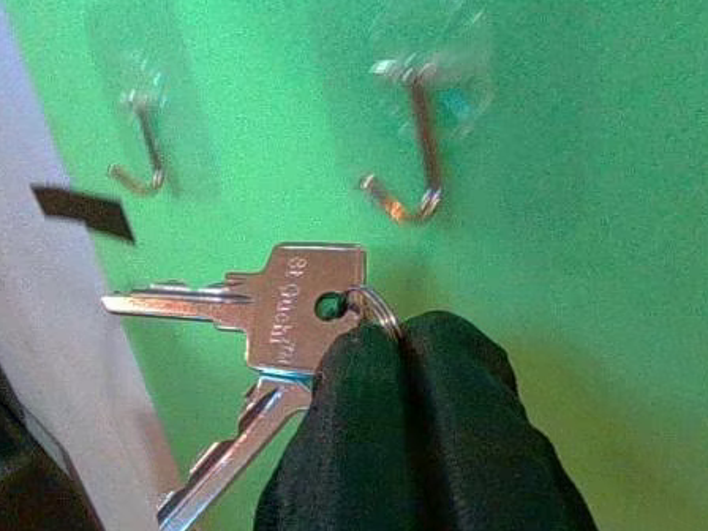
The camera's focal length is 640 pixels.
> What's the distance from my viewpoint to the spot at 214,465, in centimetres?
10.5 centimetres
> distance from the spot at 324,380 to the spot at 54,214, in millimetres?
241 millimetres
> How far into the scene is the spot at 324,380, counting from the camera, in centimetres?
8.4 centimetres
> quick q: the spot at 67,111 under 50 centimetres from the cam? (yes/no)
Yes
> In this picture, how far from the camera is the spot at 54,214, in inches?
11.1 inches
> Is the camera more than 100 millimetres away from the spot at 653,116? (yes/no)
No
